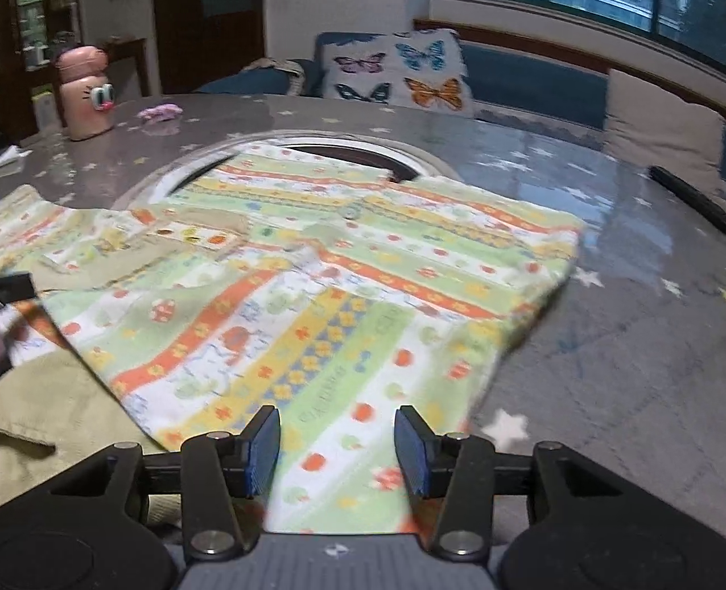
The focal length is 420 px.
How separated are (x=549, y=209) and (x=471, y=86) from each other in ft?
5.28

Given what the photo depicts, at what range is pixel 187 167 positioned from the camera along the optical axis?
0.40 meters

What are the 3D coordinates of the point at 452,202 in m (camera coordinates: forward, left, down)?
(0.337, -0.073, -0.076)

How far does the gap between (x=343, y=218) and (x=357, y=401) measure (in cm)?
17.1

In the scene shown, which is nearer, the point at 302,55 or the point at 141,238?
the point at 141,238

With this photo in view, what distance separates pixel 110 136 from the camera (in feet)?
1.73

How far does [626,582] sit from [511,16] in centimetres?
263.5

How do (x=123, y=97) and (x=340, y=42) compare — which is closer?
(x=340, y=42)

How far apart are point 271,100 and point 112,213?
429mm

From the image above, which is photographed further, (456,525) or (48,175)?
(48,175)

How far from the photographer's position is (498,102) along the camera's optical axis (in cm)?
165.9

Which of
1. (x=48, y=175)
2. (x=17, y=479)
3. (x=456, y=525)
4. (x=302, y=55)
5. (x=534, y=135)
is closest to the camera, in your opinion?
(x=456, y=525)

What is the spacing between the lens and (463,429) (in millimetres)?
163

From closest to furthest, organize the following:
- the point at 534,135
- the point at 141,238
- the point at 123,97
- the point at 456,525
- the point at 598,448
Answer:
the point at 456,525, the point at 598,448, the point at 141,238, the point at 534,135, the point at 123,97

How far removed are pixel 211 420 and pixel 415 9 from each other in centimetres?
230.9

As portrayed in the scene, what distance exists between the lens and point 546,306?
0.24 m

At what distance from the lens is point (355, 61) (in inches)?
61.85

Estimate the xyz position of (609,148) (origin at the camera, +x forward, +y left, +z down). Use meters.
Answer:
(1.466, -1.027, -0.613)

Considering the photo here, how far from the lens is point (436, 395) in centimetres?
17.4

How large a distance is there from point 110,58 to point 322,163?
2.65 metres

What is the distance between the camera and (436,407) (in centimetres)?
16.9

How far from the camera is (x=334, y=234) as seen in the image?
0.29m

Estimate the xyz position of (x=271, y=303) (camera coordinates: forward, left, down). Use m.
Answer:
(0.203, 0.045, 0.004)
